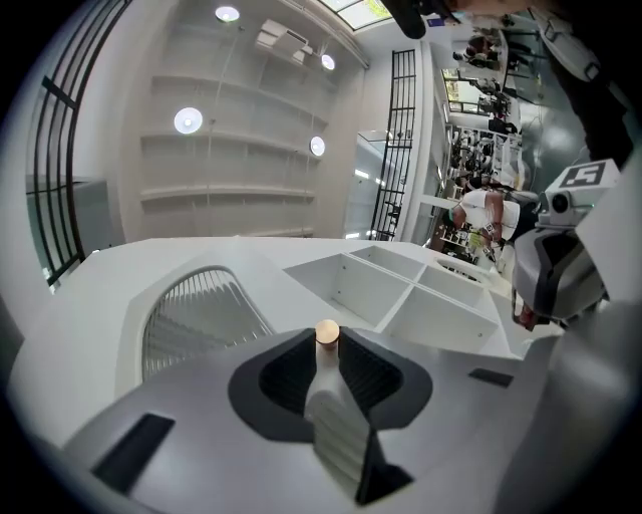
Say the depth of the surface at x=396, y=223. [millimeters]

~4329 mm

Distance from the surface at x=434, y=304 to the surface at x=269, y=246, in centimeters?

~127.6 cm

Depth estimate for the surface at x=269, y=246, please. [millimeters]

~1329 mm

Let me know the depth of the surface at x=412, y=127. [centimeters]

~294.8 cm

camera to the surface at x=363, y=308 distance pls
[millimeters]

~621 mm

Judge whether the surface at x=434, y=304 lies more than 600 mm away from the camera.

nope

